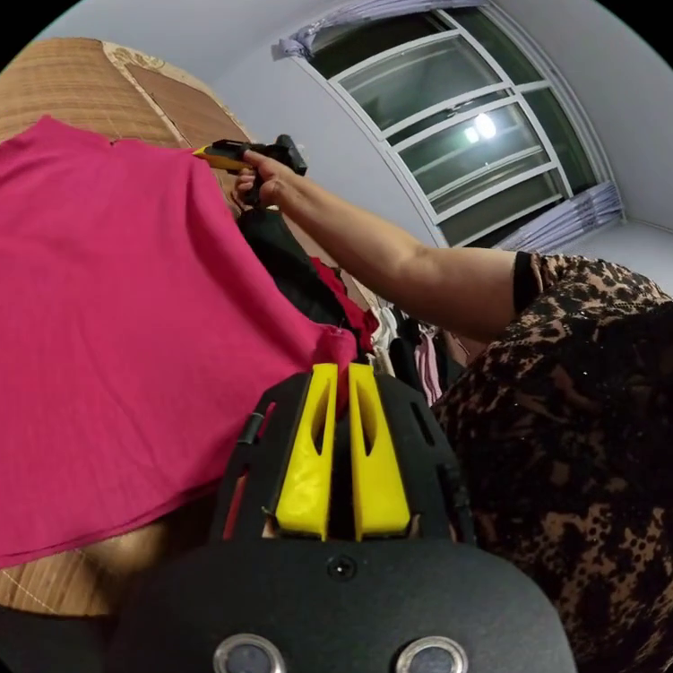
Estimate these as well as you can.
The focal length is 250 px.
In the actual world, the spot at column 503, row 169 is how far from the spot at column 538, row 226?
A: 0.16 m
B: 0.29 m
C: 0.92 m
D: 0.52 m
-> C: 0.92 m
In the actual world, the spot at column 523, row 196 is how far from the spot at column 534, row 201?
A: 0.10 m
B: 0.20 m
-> B: 0.20 m
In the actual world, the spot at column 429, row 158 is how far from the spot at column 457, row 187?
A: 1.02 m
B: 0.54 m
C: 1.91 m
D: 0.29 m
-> B: 0.54 m
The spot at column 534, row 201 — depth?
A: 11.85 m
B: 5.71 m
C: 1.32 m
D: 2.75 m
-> D: 2.75 m
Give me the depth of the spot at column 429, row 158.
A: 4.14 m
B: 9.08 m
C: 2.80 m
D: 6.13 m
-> C: 2.80 m
